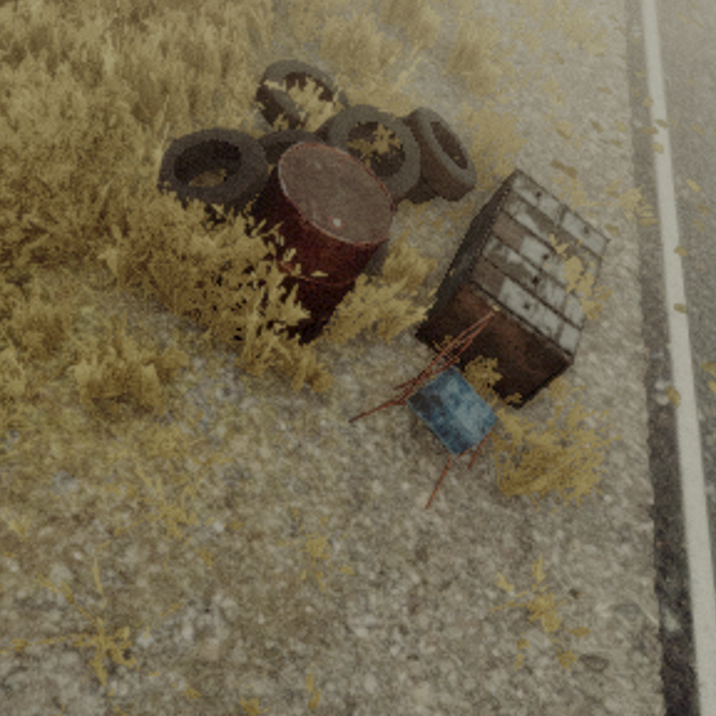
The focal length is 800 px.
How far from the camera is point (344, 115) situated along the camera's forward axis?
482 centimetres

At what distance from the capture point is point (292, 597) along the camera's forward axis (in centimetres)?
337

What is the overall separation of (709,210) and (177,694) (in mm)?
6116

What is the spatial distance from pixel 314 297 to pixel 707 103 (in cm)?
635

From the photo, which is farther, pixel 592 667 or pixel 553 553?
pixel 553 553

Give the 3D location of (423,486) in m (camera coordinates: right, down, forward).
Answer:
(0.34, 0.69, 4.10)

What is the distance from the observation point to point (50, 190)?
3849 millimetres

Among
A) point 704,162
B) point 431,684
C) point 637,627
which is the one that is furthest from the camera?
point 704,162

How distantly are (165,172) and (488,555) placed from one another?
257 centimetres

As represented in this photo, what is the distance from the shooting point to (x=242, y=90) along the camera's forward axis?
5.14 meters

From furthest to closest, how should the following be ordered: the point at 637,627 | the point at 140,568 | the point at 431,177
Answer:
the point at 431,177
the point at 637,627
the point at 140,568

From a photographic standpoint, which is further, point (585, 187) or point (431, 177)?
point (585, 187)

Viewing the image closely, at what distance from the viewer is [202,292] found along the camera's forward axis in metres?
3.75

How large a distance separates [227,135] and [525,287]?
1807 mm

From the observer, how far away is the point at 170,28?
506 centimetres

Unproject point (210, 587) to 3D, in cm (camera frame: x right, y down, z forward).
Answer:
(-62, 98, 322)

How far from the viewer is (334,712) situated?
315 cm

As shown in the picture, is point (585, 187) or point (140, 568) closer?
point (140, 568)

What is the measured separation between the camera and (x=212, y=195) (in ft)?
13.4

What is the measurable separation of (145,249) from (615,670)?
10.2ft

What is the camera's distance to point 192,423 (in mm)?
3625

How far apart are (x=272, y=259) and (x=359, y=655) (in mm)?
1810

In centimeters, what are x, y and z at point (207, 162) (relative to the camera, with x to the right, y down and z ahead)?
(-82, -102, 453)
